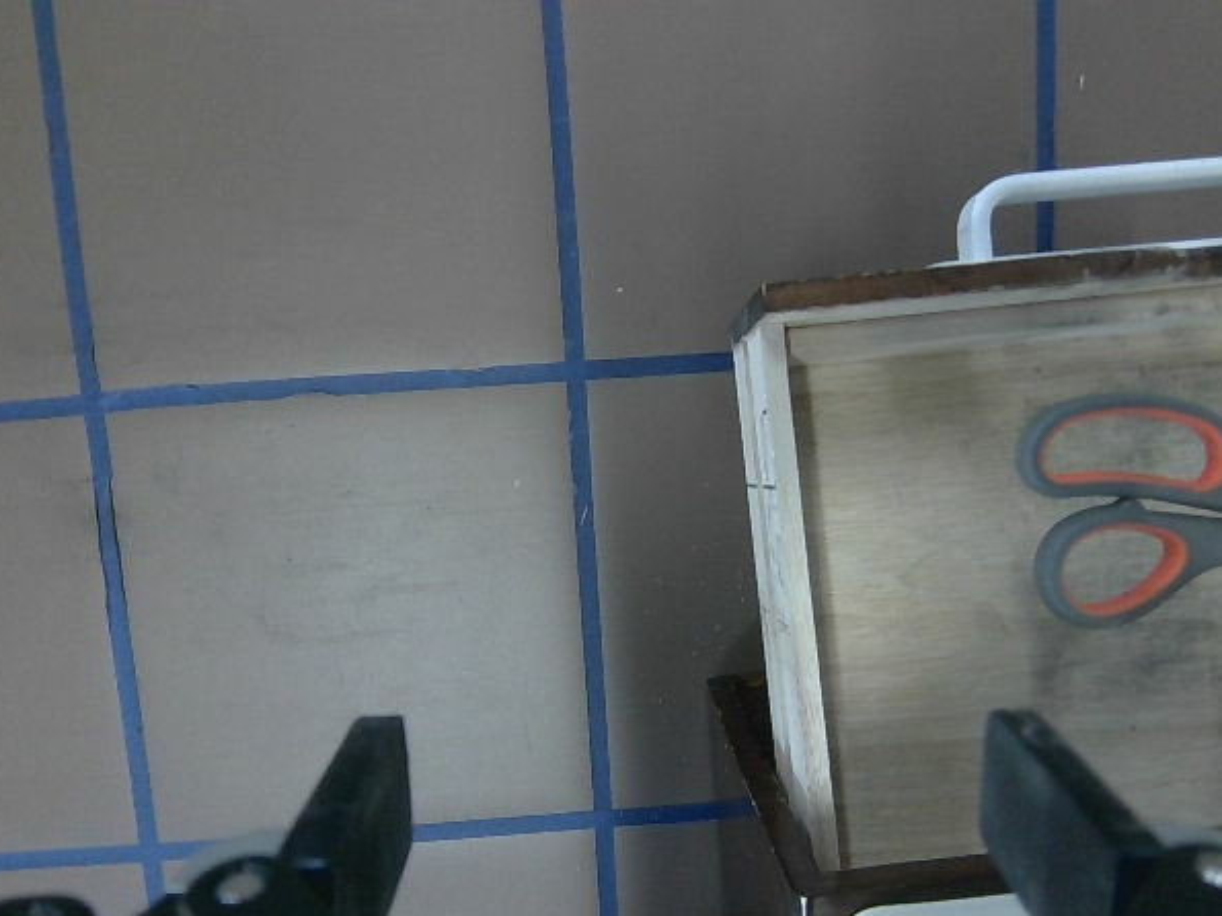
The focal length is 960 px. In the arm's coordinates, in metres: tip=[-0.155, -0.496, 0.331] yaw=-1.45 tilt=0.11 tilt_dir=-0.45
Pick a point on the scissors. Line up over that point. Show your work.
Scissors: at (1196, 543)
Going straight down, the gripper lands at: (627, 490)
Offset right in the picture ≈ 0.218 m
Offset up in the picture ≈ -0.010 m
Picture right, in the arm's axes = (cos(yaw), sin(yaw)) = (cos(-1.45), sin(-1.45)) = (0.121, -0.993)
Picture up, in the arm's axes = (-sin(yaw), cos(yaw)) = (0.993, 0.121)
Move = offset right × picture right + offset up × picture up = 0.218 × (0.121, -0.993) + (-0.010) × (0.993, 0.121) = (0.016, -0.218) m
Goal = tip + move = (-0.155, -0.496) + (0.016, -0.218) = (-0.139, -0.714) m
Distance to move = √(0.016² + (-0.218)²) = 0.219 m
Lined up already (within 0.02 m)? 0.219 ≥ 0.02, so no
